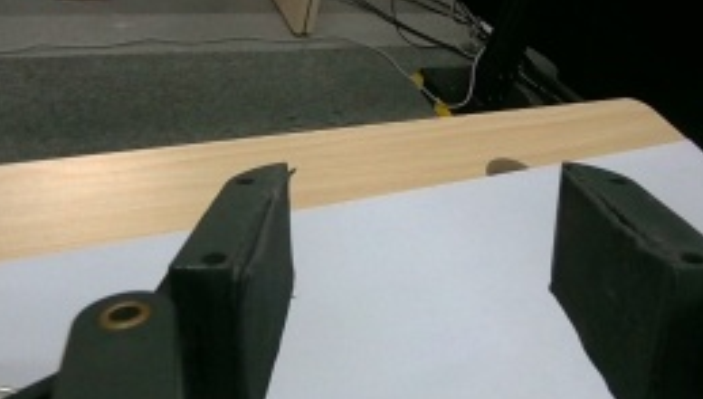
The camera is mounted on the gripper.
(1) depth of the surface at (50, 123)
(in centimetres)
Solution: ~133.3 centimetres
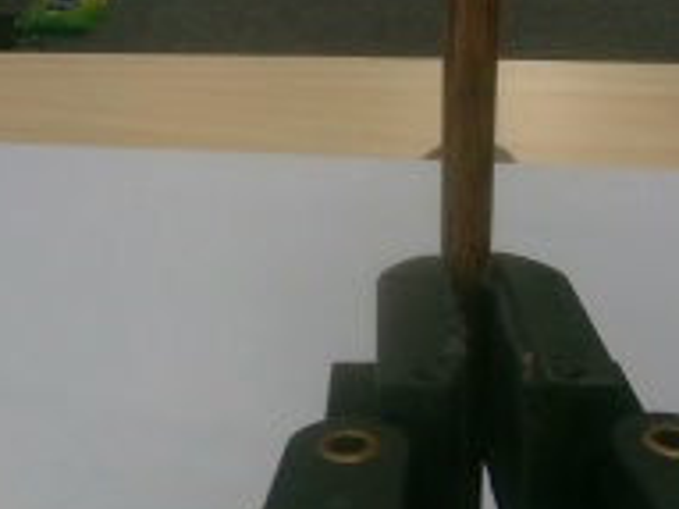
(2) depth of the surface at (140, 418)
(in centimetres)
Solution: ~29.5 centimetres
